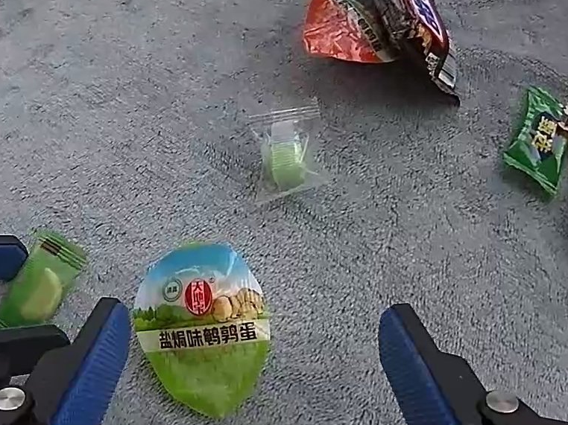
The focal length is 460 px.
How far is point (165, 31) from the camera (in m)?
0.199
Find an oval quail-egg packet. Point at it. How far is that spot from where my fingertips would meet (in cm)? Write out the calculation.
Where the fingertips would meet: pixel (253, 317), depth ≈ 12.9 cm
Oval quail-egg packet: pixel (203, 328), depth ≈ 12.2 cm
Forward = object depth - fingertip depth = 12.2 - 12.9 = -0.7 cm
Right of the fingertips ≈ -1.4 cm
Down from the fingertips ≈ 0.1 cm
Distance = √(forward² + right² + down²) = √((-0.7)² + (-1.4)² + 0.1²) = 1.6 cm
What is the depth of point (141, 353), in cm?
13.8
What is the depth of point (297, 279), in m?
0.143
